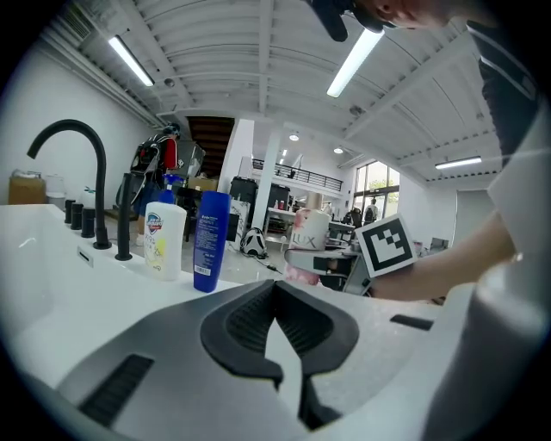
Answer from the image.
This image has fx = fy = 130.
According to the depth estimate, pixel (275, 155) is 2.4 metres from the camera.
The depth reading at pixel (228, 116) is 2.3 metres.
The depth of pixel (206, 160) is 3.7 metres.
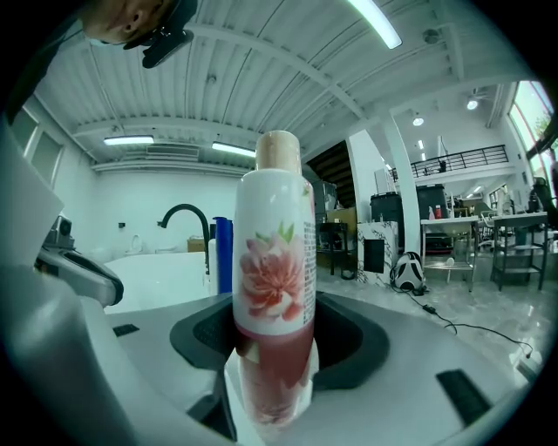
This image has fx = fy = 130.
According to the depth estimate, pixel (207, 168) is 2.9 metres from the camera.
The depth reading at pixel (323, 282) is 1.7 metres.
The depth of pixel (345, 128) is 2.0 metres.
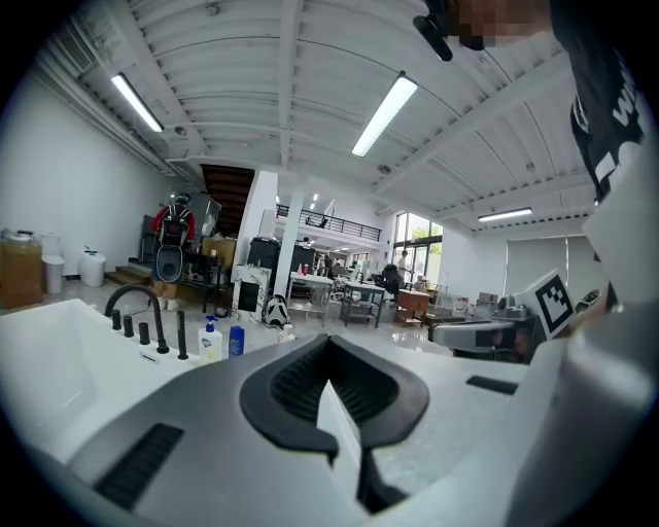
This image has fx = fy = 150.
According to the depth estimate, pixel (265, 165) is 2.4 metres from the camera.
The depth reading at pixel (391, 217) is 5.3 metres.
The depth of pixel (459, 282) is 4.1 metres.
